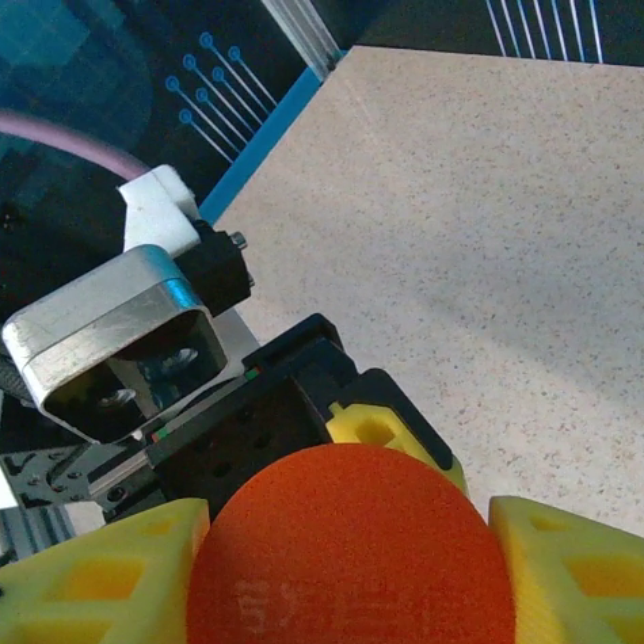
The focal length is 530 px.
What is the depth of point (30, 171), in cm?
62.6
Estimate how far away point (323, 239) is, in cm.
59.3
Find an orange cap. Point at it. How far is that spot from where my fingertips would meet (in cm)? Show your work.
Where the fingertips would meet: at (352, 527), depth ≈ 9.3 cm
Orange cap: at (347, 548), depth ≈ 7.6 cm
Ahead = object depth − fingertip depth = 7.6 − 9.3 = -1.7 cm
Right of the fingertips ≈ -0.1 cm
Down from the fingertips ≈ -0.4 cm
Straight-line distance = √(ahead² + right² + down²) = √((-1.7)² + (-0.1)² + (-0.4)²) = 1.7 cm
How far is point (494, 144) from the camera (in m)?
0.523
